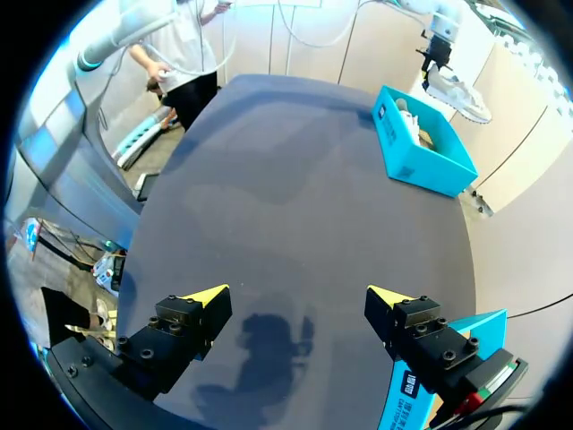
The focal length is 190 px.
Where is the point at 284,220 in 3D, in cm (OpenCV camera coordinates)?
(-3.1, 0.1, 39.6)

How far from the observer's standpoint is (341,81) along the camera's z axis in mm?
1544

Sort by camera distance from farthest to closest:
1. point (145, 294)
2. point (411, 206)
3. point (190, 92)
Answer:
point (190, 92) > point (411, 206) > point (145, 294)

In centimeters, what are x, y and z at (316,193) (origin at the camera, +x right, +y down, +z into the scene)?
(4.1, -6.2, 43.4)

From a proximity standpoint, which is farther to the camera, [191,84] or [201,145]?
[191,84]

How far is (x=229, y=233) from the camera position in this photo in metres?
0.372

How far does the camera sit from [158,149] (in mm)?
1429

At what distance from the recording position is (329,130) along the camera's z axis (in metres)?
0.547

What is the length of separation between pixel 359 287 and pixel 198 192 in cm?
42.0

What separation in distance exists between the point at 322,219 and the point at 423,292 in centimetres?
30.7

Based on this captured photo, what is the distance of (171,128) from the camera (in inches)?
61.36

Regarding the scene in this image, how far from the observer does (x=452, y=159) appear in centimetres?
49.6

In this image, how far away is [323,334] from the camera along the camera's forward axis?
0.305 metres

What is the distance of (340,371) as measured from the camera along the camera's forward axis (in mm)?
272

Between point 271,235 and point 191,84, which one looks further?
point 191,84

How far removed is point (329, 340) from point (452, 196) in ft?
1.973

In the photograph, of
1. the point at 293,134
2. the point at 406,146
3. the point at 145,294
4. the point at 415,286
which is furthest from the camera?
the point at 293,134

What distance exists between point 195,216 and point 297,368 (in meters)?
0.380

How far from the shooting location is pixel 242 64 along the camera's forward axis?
1577 millimetres

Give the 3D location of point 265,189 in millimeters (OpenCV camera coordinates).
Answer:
(-77, -71, 425)

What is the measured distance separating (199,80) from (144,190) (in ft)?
2.334

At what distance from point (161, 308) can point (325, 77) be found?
2171 mm
